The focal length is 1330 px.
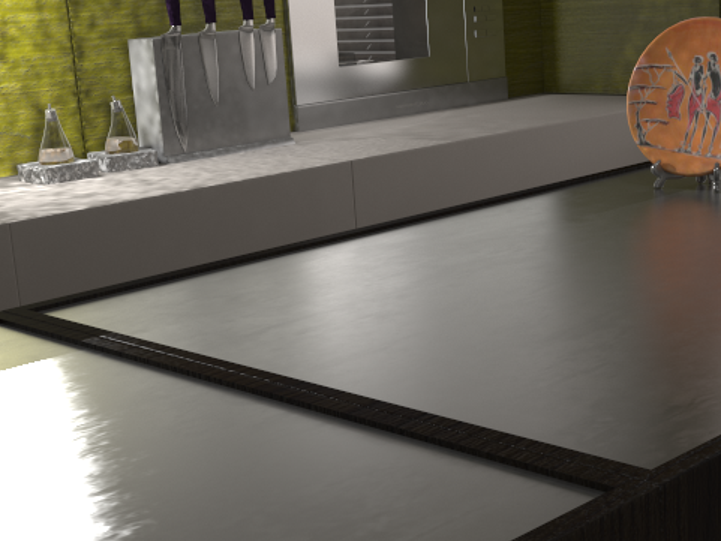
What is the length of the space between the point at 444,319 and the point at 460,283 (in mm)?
119

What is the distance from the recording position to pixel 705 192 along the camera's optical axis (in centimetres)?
148

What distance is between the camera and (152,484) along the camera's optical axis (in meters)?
0.71

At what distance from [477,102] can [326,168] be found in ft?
3.20

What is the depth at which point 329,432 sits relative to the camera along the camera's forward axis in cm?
77

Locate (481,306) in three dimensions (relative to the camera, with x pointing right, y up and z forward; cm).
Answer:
(10, -3, 104)

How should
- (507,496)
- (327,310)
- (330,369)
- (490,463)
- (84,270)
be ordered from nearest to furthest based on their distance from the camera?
(507,496), (490,463), (330,369), (327,310), (84,270)

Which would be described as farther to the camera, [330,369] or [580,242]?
[580,242]

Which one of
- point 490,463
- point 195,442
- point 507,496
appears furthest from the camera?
point 195,442

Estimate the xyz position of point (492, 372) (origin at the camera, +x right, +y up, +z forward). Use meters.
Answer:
(0.09, -0.07, 0.87)

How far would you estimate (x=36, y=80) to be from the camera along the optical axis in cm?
241

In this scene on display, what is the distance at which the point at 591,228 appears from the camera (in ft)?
4.34

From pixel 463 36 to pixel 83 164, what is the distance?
1144mm

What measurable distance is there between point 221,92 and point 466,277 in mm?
1433

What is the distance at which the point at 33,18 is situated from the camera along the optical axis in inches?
94.0

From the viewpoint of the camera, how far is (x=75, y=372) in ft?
3.09

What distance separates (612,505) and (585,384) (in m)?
0.21

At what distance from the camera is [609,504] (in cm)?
63

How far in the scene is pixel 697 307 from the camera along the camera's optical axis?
3.24 feet

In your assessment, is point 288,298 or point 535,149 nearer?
point 288,298

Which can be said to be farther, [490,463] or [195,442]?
[195,442]

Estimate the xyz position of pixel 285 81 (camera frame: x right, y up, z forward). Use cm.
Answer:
(-14, 37, 259)

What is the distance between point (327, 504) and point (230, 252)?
1507 mm
